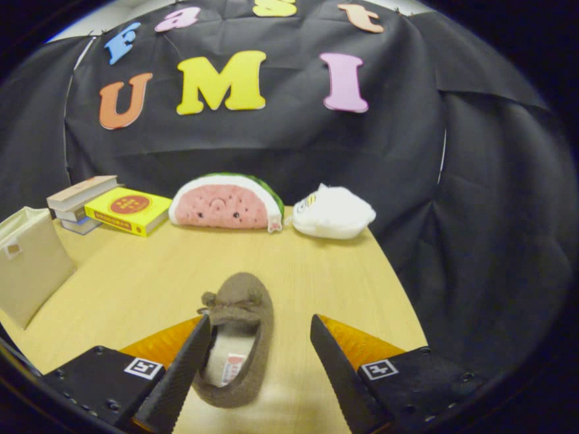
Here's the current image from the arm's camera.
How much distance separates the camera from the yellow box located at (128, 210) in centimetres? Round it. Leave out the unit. 49
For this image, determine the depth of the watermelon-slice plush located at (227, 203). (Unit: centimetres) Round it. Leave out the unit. 50
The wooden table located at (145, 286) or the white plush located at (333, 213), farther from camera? white plush
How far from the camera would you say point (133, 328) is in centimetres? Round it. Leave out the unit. 21
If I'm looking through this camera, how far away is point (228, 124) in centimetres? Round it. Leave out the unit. 70
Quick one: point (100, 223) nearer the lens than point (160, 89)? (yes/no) Yes
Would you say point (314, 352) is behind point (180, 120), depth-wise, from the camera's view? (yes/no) No
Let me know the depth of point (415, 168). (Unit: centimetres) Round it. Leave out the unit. 71
